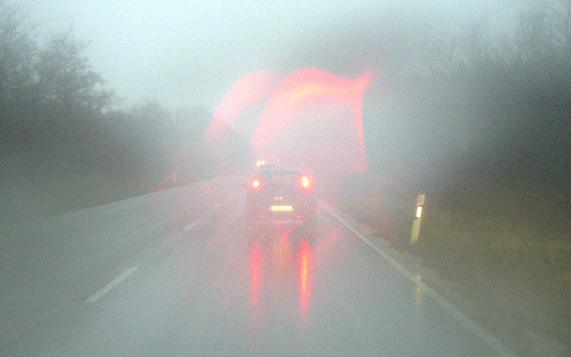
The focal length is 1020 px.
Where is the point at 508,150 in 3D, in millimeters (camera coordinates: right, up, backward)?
(6791, 741, -30689)

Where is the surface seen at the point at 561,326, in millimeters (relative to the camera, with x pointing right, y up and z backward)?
(2547, -1378, -9330)

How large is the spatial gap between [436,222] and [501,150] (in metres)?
14.4

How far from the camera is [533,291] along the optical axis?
1168 cm

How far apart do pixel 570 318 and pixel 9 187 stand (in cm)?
3080

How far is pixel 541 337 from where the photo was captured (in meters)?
9.01

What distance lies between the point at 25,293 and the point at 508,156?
21.1 metres

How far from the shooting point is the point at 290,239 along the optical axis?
75.5 ft

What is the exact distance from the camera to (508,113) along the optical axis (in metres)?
31.7

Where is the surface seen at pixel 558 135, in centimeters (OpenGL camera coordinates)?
(724, 102, -2679)

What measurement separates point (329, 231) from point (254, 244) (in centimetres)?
171

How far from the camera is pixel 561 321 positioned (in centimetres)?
950

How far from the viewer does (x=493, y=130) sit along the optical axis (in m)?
32.4

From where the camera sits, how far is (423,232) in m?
18.8

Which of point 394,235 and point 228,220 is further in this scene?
point 228,220

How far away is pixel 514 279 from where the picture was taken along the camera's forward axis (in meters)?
12.9

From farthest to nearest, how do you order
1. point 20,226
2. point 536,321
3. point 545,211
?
point 545,211 → point 20,226 → point 536,321

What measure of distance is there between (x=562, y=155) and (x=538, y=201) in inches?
103

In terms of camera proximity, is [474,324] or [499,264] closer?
[474,324]

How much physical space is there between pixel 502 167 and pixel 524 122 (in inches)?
56.7

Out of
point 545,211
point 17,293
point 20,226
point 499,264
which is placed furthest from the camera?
point 545,211

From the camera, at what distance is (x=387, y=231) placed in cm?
1889

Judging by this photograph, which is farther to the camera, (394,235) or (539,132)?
(539,132)
